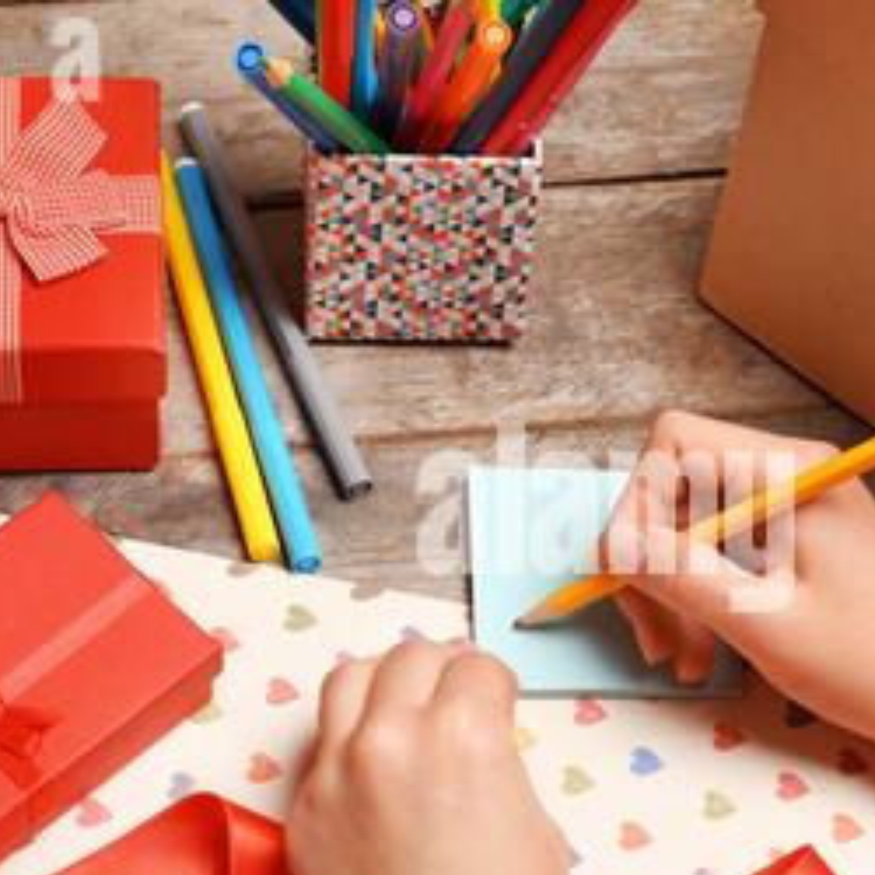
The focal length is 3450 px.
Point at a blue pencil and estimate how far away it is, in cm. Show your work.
Pixel: (250, 376)
Endpoints: (183, 159), (309, 568)
Apparent size = √((309 − 183)² + (568 − 159)²) = 428 px
Real size ≈ 15.0 cm
Depth = focal length × real size / apparent size = 3450 × 15.0 / 428 = 120.9 cm
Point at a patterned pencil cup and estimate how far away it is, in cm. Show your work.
Pixel: (418, 246)
Endpoints: (306, 257), (533, 236)
Apparent size = √((533 − 306)² + (257 − 236)²) = 228 px
Real size ≈ 8.1 cm
Depth = focal length × real size / apparent size = 3450 × 8.1 / 228 = 122.6 cm
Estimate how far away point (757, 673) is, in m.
1.193
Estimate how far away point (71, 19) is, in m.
1.307
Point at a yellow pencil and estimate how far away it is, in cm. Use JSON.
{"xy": [775, 502], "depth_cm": 115.5}
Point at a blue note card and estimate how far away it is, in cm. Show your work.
Pixel: (547, 561)
Endpoints: (477, 467), (635, 694)
Apparent size = √((635 − 477)² + (694 − 467)²) = 277 px
Real size ≈ 9.6 cm
Depth = focal length × real size / apparent size = 3450 × 9.6 / 277 = 119.6 cm
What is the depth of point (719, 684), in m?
1.185
